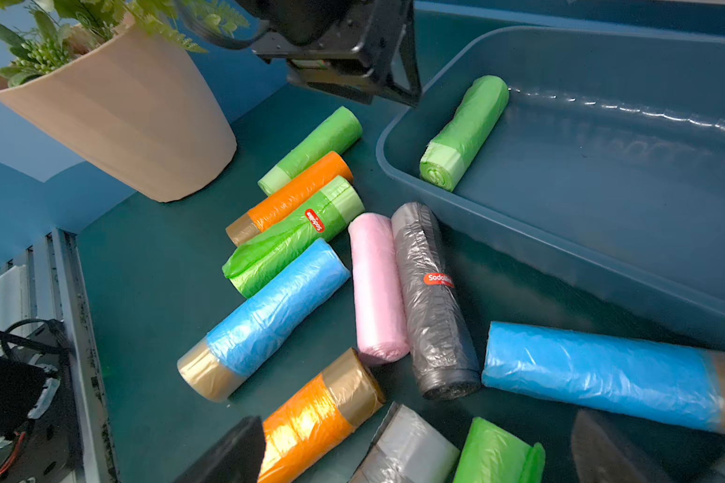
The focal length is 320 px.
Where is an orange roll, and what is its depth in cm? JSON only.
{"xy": [294, 194], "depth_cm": 36.2}
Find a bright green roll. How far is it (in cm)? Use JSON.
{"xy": [450, 152], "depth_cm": 32.8}
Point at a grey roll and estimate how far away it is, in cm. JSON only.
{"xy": [444, 356], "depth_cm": 21.3}
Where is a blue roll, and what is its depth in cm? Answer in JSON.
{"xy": [666, 383], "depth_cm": 17.9}
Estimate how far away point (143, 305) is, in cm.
38.2
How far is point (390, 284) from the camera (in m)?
0.273
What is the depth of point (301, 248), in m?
0.327
